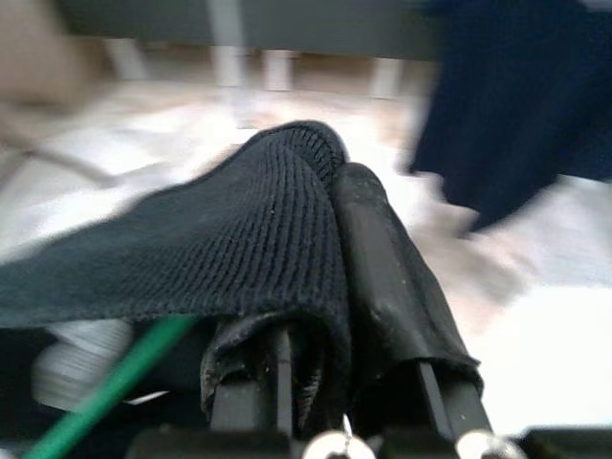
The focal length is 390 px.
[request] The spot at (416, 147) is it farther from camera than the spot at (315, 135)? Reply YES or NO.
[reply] YES
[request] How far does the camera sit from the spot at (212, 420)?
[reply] It's roughly 6.5 cm from the lens.
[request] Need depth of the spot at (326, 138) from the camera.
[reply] Around 10.0 cm.
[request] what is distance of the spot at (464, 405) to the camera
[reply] That's 6.9 cm.
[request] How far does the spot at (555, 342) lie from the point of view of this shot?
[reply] It's roughly 87.4 cm from the lens.
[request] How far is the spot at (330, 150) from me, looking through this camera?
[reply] Estimated at 9.7 cm.
